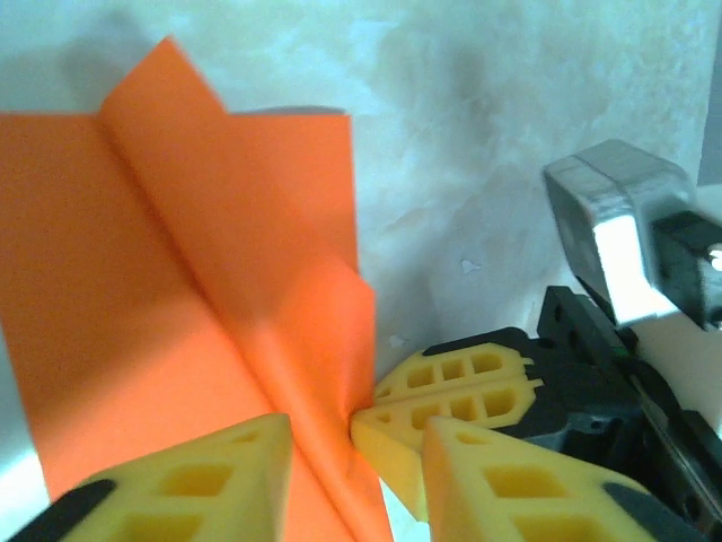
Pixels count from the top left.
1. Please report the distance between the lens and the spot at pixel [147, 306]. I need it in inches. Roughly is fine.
4 inches
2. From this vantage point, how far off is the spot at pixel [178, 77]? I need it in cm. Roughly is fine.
10 centimetres
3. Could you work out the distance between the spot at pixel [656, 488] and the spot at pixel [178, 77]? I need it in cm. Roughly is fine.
17 centimetres
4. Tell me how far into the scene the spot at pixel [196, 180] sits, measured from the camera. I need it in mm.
104 millimetres
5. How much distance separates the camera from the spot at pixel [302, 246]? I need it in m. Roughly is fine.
0.13 metres
